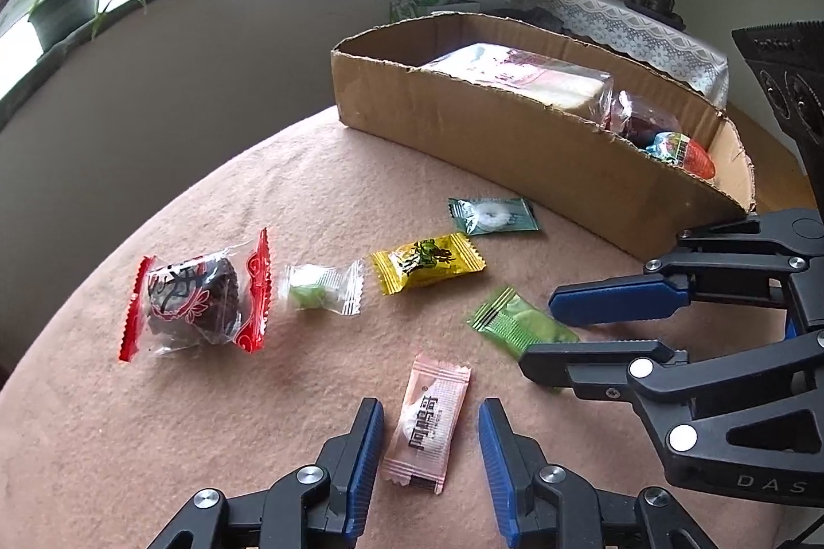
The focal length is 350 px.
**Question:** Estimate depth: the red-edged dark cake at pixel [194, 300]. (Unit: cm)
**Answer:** Approximately 11.8 centimetres.

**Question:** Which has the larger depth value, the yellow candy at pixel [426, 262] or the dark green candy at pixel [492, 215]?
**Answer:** The dark green candy.

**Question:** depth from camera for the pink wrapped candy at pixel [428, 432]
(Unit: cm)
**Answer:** Approximately 11.9 centimetres.

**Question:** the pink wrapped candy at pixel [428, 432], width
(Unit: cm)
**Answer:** Approximately 2.0 centimetres.

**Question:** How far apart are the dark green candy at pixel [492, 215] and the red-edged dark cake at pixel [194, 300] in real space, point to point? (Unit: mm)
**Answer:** Approximately 143 millimetres.

